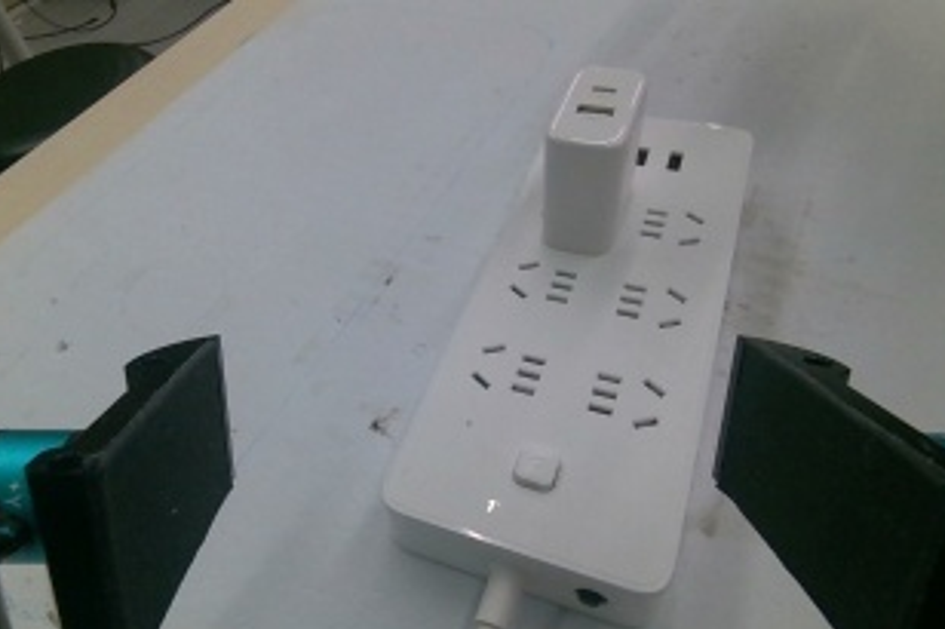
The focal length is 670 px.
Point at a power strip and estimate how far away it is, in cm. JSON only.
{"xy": [541, 467], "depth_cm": 19.8}
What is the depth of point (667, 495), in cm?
19.0
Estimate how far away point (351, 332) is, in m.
0.281
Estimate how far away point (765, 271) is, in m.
0.274
